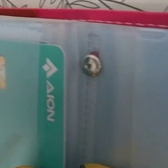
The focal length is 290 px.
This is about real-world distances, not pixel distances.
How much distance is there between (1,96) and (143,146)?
0.046m

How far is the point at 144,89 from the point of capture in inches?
2.98

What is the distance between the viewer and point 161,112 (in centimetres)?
7.5

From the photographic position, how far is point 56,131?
0.084 m

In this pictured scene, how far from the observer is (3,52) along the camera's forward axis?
87 millimetres

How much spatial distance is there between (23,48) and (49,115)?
2.1 cm

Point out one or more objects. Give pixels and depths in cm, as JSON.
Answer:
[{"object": "snap", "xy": [91, 65], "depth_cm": 8.0}]

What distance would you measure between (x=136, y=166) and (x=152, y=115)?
0.017m

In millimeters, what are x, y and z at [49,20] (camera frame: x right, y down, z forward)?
(-10, -19, 86)

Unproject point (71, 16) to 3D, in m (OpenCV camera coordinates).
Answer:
(-0.004, -0.020, 0.085)

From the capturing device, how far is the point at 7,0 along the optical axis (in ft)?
0.335

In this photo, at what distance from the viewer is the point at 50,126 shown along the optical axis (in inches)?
3.32

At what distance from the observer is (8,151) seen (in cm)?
9.7

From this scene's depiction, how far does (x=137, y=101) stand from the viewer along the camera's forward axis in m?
0.078
